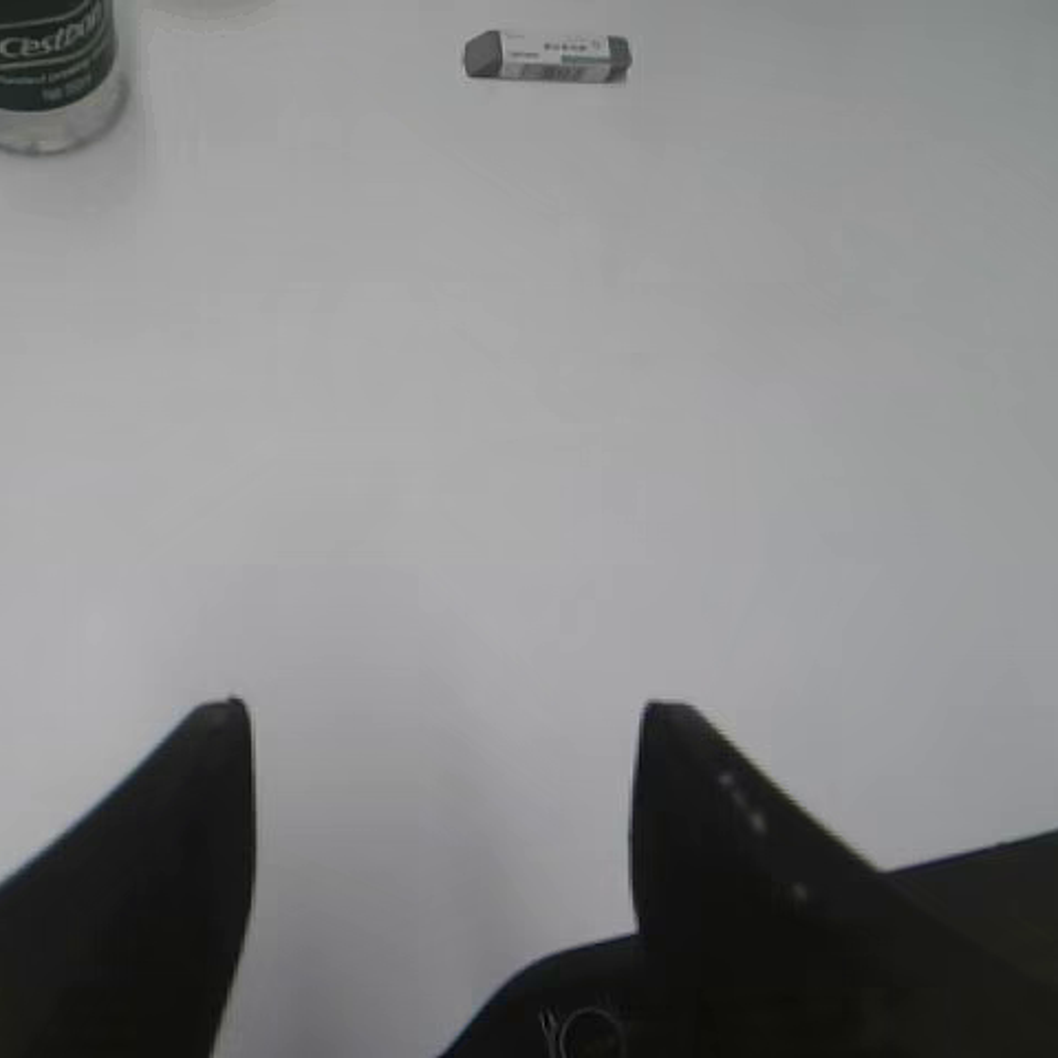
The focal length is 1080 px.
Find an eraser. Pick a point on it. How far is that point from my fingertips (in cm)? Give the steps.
Where the fingertips would meet: pixel (440, 774), depth: about 12.0 cm
Eraser: pixel (549, 54), depth: about 42.4 cm
Forward = object depth - fingertip depth = 42.4 - 12.0 = 30.4 cm
Right of the fingertips: about 4.8 cm
Down from the fingertips: about -20.1 cm
Total distance = sqrt(forward^2 + right^2 + down^2) = sqrt(30.4^2 + 4.8^2 + (-20.1)^2) = 36.8 cm
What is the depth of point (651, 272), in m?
0.41
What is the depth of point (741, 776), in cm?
9.8
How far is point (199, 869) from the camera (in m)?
0.10
